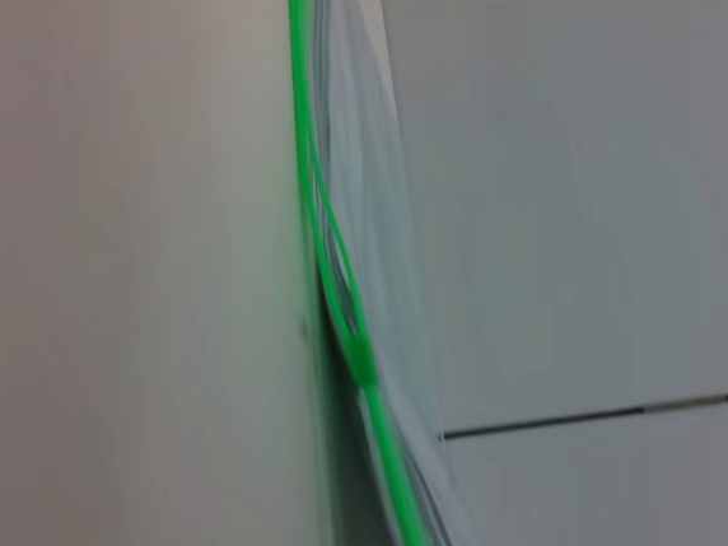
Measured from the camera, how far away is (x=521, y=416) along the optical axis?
1.519 feet

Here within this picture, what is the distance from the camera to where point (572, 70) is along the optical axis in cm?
51.3

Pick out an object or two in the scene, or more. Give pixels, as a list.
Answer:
- slider (364, 367)
- zipper (340, 284)

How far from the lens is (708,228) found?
46.0cm

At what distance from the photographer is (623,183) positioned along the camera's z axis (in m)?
0.482

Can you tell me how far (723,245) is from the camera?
45.5 cm

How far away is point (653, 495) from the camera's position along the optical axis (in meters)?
0.433

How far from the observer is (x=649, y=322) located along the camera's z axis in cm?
45.7

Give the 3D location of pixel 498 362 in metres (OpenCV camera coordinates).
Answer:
(0.083, 0.055, 0.475)

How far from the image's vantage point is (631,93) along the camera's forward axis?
0.498 m

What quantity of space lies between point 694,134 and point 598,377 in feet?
0.533

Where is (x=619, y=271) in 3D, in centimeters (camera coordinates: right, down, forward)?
(15.5, -0.1, 46.9)

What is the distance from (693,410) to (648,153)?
0.523 ft

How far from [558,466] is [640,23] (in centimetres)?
29.1

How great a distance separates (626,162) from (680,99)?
0.052m
